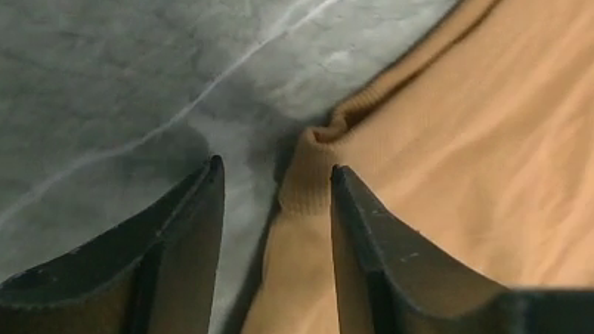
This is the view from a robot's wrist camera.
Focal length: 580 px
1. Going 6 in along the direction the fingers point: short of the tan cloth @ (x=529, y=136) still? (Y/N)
N
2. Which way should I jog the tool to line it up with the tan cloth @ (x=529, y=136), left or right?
The tan cloth @ (x=529, y=136)? right.
